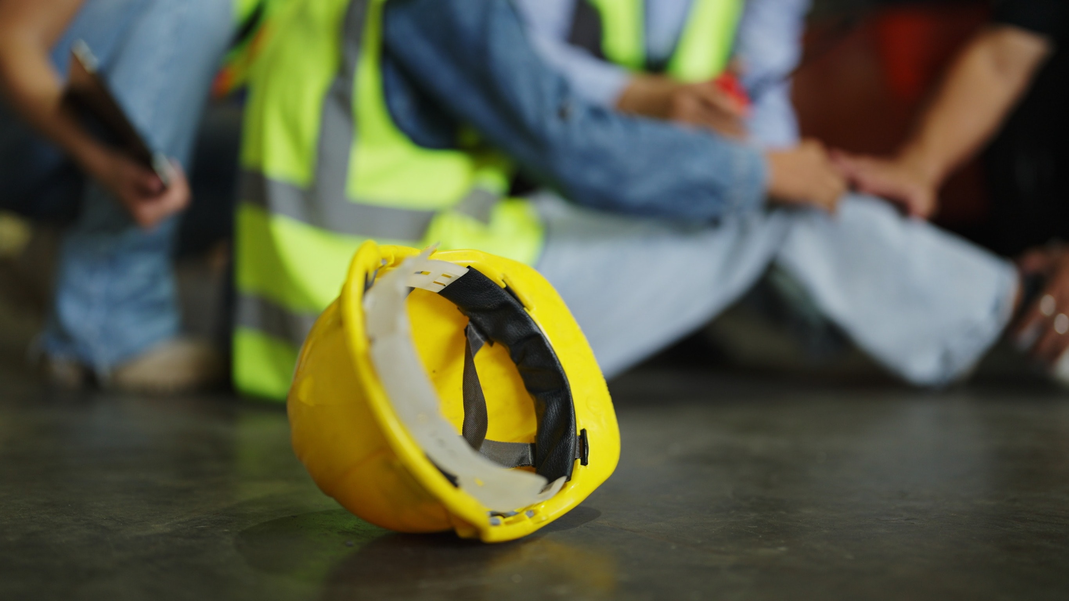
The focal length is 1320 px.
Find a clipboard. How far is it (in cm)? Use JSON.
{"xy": [108, 111], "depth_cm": 185.4}
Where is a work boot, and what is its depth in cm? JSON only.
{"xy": [170, 369], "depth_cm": 213.7}
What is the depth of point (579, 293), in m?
2.010
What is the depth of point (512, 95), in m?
1.840
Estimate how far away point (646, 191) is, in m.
1.954
